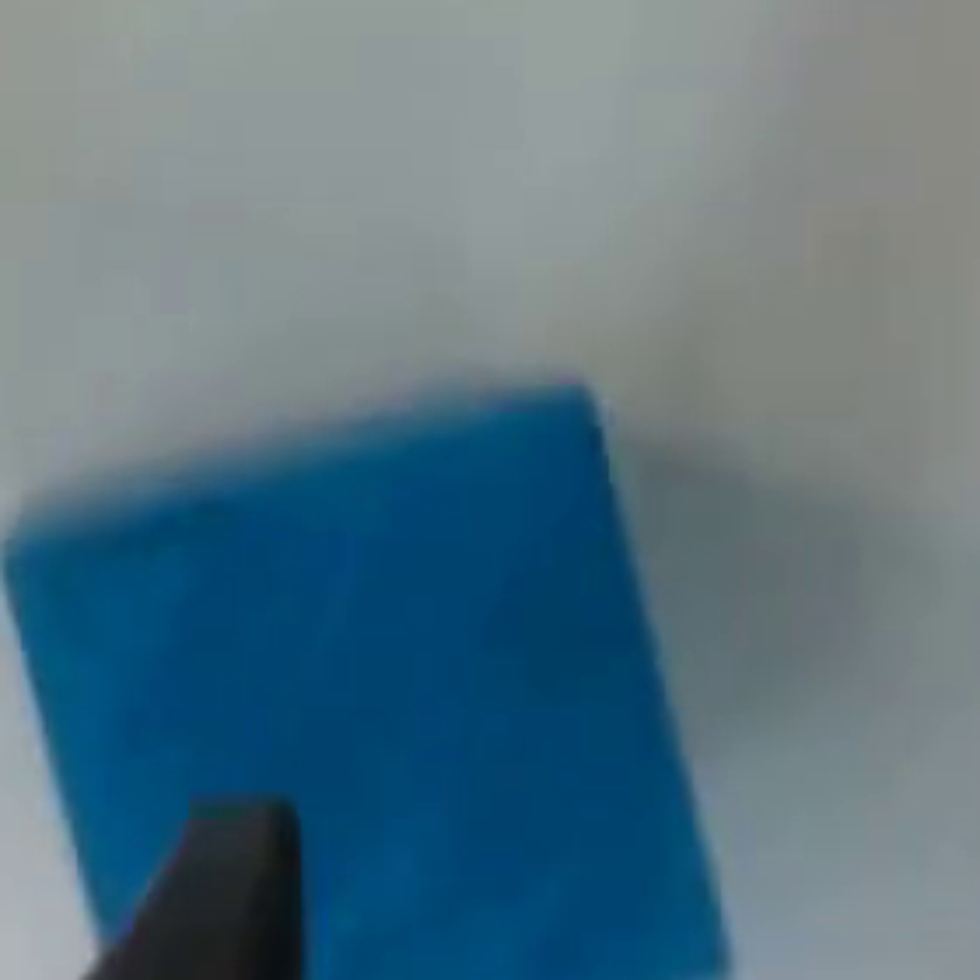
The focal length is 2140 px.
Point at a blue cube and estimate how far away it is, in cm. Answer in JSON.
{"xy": [365, 747], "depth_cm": 17.2}
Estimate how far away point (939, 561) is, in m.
0.225
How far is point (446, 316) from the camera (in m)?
0.219
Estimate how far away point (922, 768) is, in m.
0.224
